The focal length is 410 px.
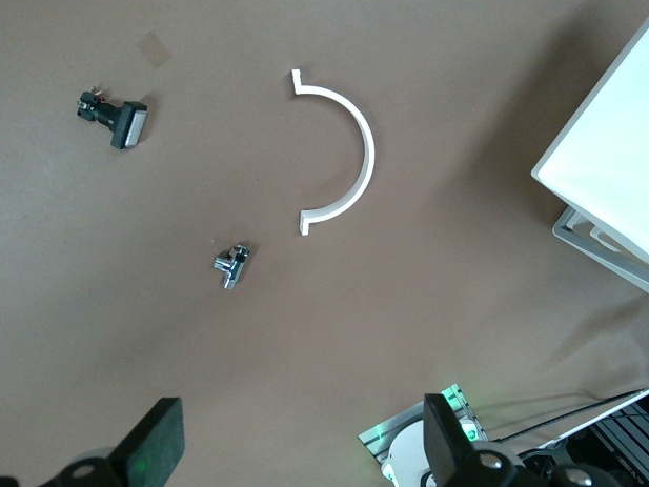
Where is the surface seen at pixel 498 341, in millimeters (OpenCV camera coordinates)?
(281, 158, 648)

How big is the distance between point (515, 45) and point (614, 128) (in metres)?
0.18

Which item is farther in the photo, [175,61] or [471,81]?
[471,81]

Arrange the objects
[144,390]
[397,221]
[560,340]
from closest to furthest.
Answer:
[397,221] → [144,390] → [560,340]

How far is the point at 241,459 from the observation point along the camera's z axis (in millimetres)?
671

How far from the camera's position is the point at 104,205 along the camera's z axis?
48.7 cm

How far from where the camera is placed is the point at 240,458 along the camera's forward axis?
2.199 ft

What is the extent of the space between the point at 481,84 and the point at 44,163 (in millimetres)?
515

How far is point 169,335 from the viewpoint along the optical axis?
0.56m

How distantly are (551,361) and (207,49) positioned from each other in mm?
700

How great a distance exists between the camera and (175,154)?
18.71 inches

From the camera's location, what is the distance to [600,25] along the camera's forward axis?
0.48m

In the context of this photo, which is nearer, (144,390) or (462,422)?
(144,390)

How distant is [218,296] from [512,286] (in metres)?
0.43

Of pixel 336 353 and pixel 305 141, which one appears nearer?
pixel 305 141

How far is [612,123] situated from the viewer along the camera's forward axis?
0.36m

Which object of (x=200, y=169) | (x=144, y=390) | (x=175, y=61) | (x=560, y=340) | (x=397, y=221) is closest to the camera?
(x=175, y=61)

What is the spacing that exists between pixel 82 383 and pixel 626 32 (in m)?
0.85

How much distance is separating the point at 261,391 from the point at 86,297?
28.0 centimetres

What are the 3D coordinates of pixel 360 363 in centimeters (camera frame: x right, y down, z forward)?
(5.6, 18.6, 62.8)

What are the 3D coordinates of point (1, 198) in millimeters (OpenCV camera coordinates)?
(-368, -51, 469)

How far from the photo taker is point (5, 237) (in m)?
0.49

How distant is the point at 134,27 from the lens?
1.388ft
